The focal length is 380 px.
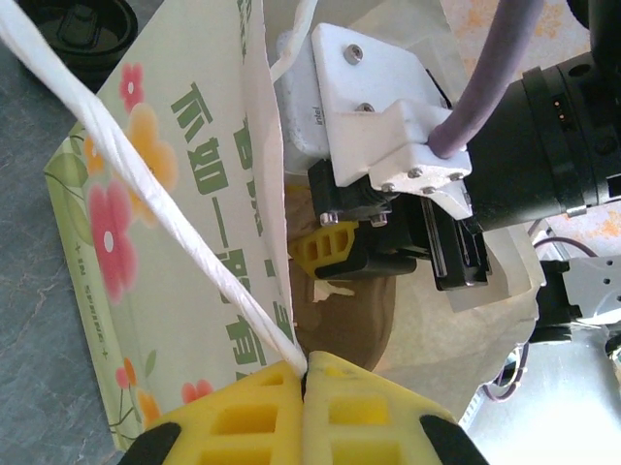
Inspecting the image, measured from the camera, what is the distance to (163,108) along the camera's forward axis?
0.449ft

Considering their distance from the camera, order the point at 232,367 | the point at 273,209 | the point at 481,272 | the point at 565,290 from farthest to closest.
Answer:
the point at 565,290 > the point at 481,272 > the point at 232,367 > the point at 273,209

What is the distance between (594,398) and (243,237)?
754 millimetres

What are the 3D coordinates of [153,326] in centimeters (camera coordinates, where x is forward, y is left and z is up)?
(17.5, 7.0, -4.3)

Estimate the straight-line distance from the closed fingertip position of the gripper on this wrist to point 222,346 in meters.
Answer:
0.050

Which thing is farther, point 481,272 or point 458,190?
point 481,272

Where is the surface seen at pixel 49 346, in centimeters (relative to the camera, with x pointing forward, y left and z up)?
(27.8, 18.8, -8.3)

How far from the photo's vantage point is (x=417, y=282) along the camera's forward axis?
202mm

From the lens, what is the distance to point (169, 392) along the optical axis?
17.1 cm

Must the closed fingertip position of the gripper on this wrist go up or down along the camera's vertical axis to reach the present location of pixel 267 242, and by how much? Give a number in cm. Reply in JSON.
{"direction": "up", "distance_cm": 3.2}

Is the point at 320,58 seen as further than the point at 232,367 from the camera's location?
No

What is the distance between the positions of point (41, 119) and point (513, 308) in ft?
1.248

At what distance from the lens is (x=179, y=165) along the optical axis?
0.130 m

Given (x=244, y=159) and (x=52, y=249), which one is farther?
(x=52, y=249)

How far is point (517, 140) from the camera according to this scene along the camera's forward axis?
140 millimetres

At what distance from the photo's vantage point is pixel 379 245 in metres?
0.160

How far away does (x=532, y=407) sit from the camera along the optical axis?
53.1cm

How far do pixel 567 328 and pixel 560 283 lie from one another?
0.051 meters

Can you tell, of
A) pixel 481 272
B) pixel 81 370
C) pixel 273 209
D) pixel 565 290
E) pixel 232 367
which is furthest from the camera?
pixel 565 290

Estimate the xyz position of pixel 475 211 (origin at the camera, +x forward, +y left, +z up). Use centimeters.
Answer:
(15.4, -6.9, 0.9)

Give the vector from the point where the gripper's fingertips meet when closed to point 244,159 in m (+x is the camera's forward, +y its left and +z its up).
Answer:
(0.010, 0.018, 0.055)

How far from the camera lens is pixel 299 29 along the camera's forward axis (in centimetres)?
10.3

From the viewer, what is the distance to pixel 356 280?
0.662ft

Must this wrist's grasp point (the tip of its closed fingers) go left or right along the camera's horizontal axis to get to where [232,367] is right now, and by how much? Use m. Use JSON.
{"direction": "left", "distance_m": 0.026}

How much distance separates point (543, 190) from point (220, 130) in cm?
11.7

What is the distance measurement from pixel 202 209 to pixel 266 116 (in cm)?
4.2

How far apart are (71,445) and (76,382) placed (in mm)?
42
